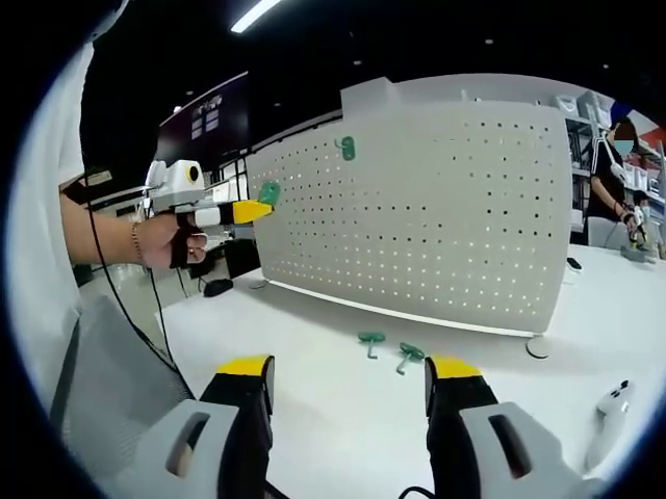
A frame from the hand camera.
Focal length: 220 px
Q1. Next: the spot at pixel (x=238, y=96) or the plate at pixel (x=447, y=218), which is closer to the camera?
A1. the plate at pixel (x=447, y=218)

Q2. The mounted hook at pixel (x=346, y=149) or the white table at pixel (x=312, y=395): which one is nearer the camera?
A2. the white table

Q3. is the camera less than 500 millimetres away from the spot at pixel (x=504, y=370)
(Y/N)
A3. Y

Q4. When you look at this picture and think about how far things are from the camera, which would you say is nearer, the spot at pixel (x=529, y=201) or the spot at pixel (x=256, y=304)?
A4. the spot at pixel (x=529, y=201)

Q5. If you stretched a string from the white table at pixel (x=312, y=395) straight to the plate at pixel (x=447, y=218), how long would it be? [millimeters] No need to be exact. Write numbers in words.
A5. three hundred sixteen millimetres

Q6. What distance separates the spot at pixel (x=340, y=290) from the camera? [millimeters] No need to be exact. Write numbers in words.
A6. four hundred seventy-three millimetres

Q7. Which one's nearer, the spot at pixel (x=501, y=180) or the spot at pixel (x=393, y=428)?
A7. the spot at pixel (x=393, y=428)

